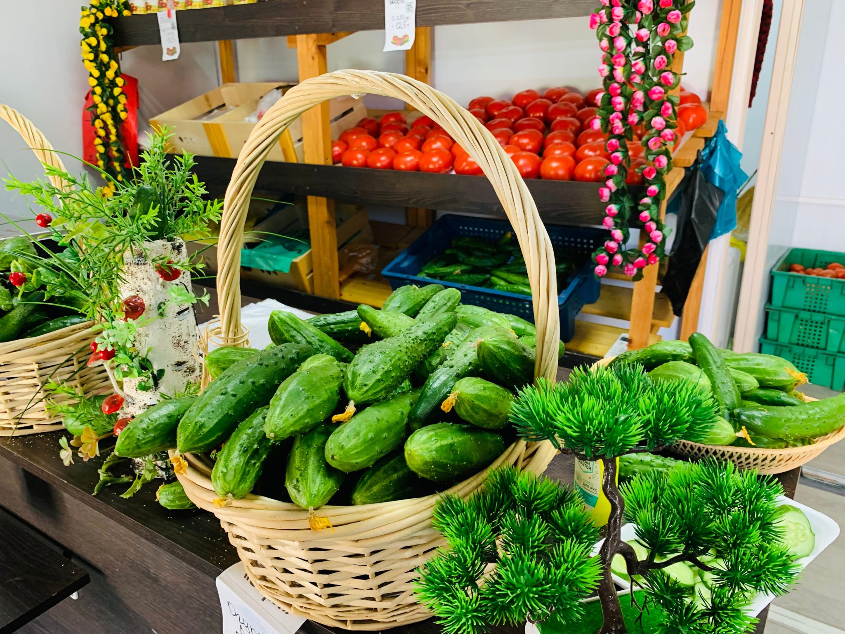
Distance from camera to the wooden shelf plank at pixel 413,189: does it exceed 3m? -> no
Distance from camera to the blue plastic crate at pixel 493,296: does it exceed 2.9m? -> no
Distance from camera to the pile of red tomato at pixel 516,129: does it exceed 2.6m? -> no
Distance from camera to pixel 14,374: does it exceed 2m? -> no
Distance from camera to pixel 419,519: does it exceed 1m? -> no
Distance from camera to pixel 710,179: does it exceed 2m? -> no
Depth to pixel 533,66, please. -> 1.82m
